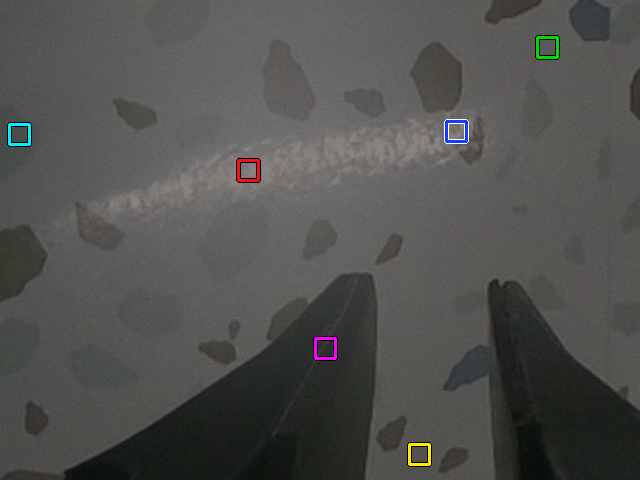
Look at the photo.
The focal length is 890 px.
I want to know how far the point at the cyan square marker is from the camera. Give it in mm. 205 mm
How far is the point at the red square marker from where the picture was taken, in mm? 224 mm
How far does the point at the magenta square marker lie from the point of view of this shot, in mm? 110 mm
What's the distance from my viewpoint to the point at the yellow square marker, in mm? 270 mm
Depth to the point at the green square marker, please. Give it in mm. 237 mm
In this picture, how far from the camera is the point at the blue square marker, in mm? 238 mm
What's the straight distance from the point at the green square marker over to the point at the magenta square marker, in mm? 156 mm
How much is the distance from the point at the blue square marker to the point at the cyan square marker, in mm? 106 mm
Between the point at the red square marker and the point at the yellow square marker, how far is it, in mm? 104 mm
